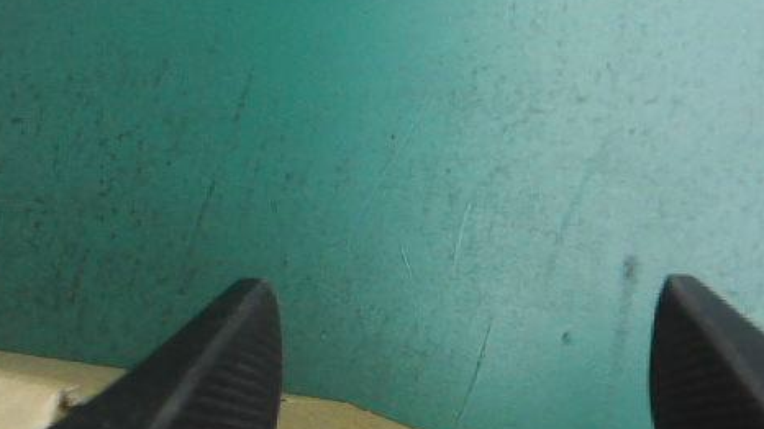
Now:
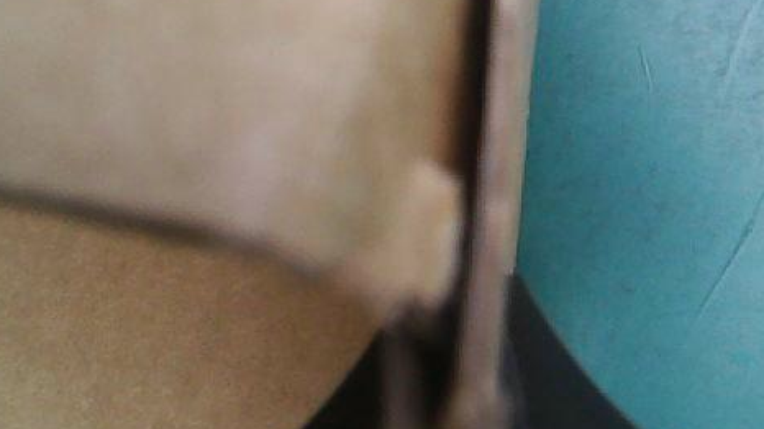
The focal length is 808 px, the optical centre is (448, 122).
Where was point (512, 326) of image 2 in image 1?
on the gripper
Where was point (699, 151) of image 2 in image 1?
[443, 312]
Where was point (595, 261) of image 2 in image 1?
[383, 401]
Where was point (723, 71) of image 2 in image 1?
[452, 256]
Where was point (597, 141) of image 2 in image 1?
[378, 314]
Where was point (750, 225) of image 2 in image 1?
[480, 359]
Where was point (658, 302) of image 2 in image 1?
[427, 426]
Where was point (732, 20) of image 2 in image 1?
[454, 223]
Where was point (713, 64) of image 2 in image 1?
[446, 253]
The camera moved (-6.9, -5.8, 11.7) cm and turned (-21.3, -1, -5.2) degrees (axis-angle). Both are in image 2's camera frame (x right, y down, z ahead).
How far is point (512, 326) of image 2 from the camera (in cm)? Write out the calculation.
Match in image 1: it moves with the camera, so can't triangulate
Depth by eye ≈ 10.1 cm
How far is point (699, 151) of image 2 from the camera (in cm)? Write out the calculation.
Match in image 1: (443, 312)
Lens distortion: small
With the camera's turn undone = (443, 312) rotated by (21.3, 1, 5.2) degrees = (454, 7)
Disparity in x = 454 - 699 = -245 px
Pixels from centre = 454 - 448 = 6 px
Depth = (focal length · move right - pixels from centre · move ahead) / disparity = (808 · (-6.9) - 6 · 11.7) / (-245) = (-5575.2 - 70.2) / (-245) = -5645.4 / (-245) = 23.0 cm
